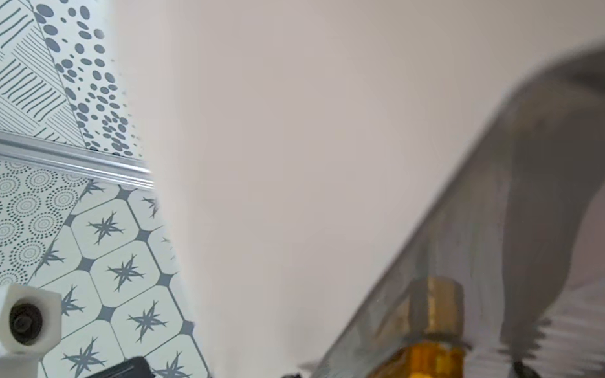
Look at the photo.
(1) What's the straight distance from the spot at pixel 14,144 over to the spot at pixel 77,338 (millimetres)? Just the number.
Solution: 314
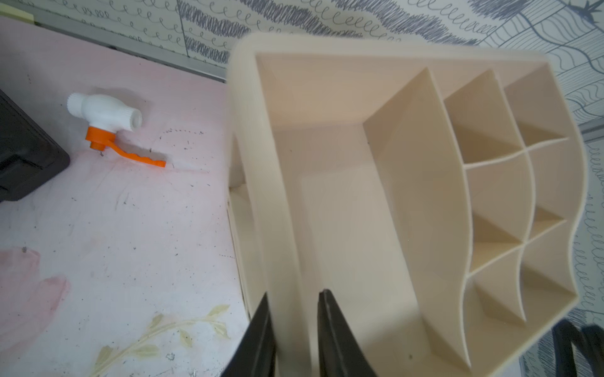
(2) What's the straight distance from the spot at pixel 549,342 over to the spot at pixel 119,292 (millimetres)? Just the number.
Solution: 826
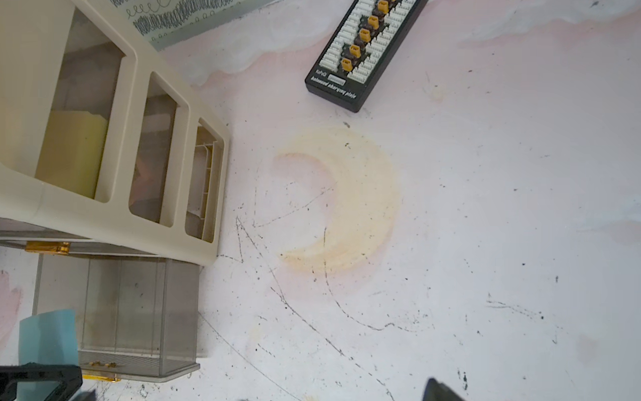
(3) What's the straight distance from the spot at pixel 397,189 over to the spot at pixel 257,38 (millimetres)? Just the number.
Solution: 260
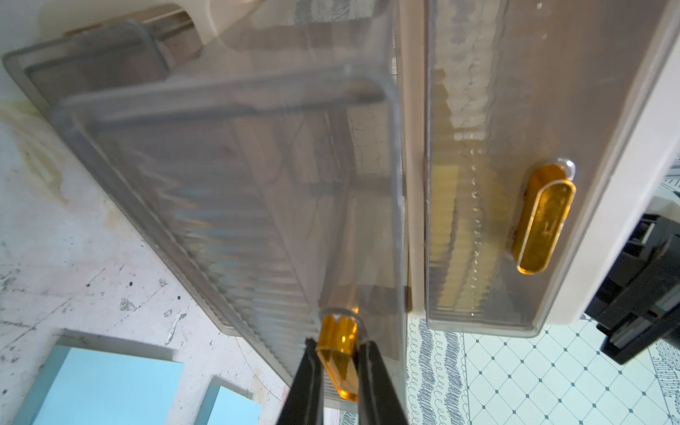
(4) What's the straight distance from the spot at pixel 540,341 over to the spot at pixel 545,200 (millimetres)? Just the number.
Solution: 664
